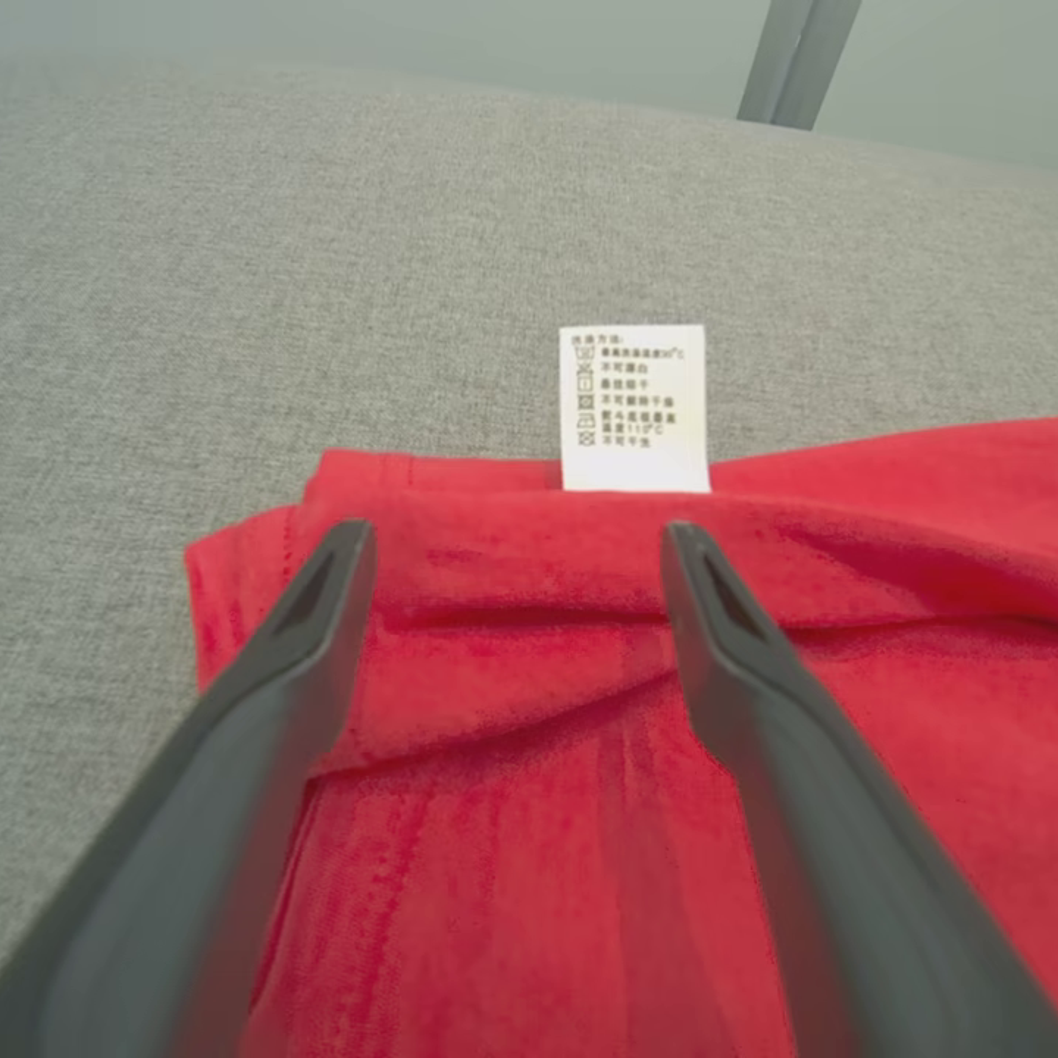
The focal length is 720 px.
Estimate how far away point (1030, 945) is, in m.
0.108
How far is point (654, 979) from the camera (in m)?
0.104
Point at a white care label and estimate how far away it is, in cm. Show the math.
Pixel: (629, 365)
Edges: (634, 325), (634, 491)
Span in pixels = 491 - 325 = 166 px
Real span ≈ 3.0 cm
Depth = focal length · real span / span in pixels = 720 · 3.0 / 166 = 13.0 cm
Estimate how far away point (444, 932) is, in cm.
10.4
